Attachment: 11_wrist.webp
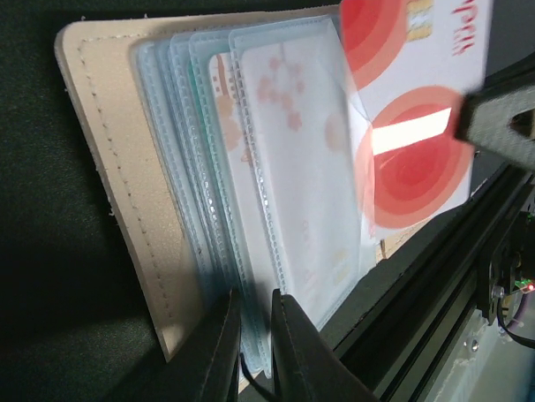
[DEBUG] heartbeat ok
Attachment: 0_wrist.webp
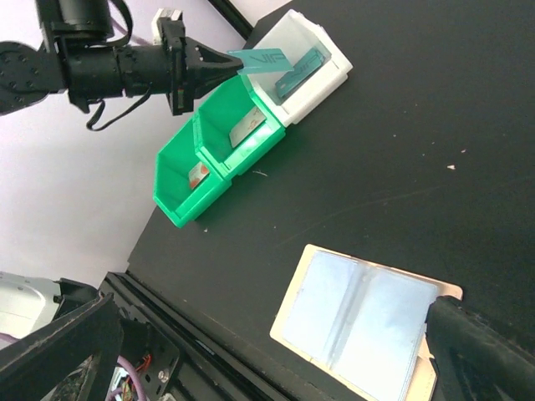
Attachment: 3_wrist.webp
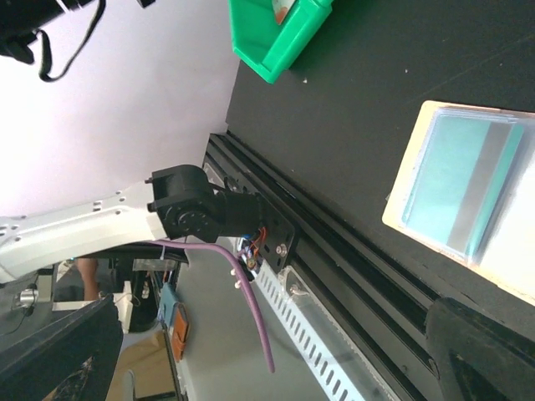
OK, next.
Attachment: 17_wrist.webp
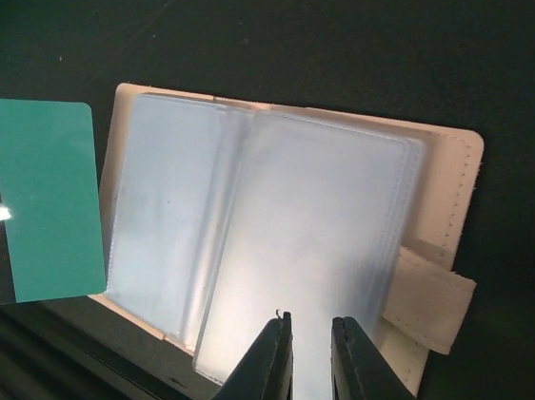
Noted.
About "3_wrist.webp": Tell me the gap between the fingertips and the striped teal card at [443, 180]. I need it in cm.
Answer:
Roughly 19.1 cm.
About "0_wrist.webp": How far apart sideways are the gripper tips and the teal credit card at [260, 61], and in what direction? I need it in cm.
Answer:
Maybe 1.6 cm to the left.
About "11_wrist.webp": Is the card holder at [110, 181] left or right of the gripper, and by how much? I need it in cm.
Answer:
Best guess: 2.9 cm to the left.
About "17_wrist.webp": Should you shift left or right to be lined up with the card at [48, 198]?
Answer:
left
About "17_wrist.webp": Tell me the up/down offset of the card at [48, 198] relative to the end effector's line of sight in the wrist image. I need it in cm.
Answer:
Should be 0.8 cm up.
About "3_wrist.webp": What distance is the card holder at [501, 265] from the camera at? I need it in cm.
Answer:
19.6 cm, roughly.
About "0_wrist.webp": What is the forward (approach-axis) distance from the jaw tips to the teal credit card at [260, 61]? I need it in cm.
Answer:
42.3 cm forward.
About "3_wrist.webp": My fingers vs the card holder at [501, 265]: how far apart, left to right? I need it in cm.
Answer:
14.0 cm to the right, roughly.
